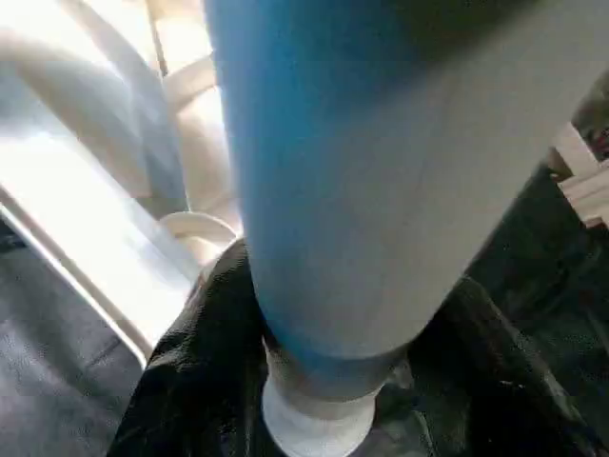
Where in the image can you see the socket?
(197, 228)

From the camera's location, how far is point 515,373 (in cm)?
6.2

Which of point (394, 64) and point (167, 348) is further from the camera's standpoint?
point (167, 348)

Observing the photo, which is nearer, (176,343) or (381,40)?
(381,40)

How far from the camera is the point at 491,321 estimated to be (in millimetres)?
72

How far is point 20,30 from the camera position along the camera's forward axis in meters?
0.232

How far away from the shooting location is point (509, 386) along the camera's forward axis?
0.201 ft

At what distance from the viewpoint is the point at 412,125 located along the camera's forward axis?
41 mm

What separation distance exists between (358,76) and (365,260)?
0.027 meters

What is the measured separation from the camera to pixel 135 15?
0.271m

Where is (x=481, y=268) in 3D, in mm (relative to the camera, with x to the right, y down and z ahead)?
(171, 36, 363)

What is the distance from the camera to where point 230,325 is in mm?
70

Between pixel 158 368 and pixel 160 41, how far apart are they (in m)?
0.279

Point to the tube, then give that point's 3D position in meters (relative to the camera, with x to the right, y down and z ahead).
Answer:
[370,181], at (0.008, -0.006, 0.046)

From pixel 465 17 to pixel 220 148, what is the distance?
0.807 ft

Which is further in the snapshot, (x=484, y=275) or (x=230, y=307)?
(x=484, y=275)

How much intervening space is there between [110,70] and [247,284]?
240mm

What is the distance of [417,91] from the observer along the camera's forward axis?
0.127 feet

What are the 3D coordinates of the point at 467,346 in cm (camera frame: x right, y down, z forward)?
(3.0, 2.1, 6.9)
